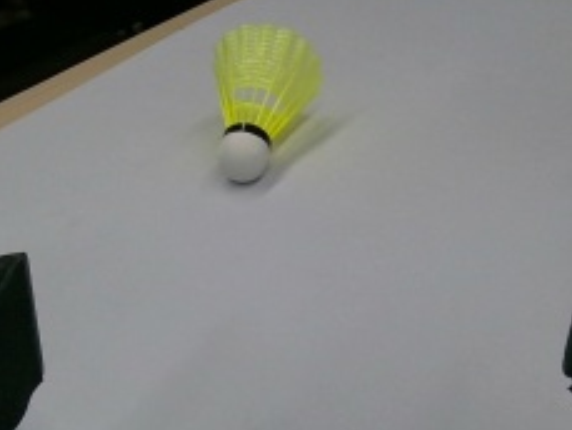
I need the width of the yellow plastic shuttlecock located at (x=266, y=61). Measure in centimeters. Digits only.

5.0

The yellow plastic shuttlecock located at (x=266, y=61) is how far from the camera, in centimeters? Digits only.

29.0

